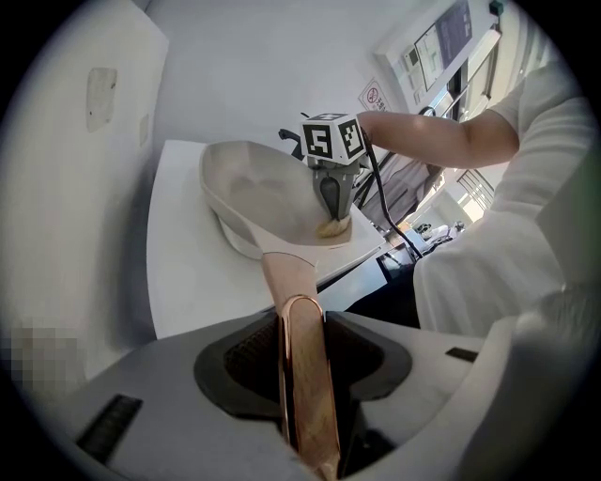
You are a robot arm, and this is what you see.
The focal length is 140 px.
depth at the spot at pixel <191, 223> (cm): 16.0
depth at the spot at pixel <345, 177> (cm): 24.0
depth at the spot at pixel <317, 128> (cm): 17.6
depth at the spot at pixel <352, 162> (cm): 21.2
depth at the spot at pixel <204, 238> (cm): 16.1
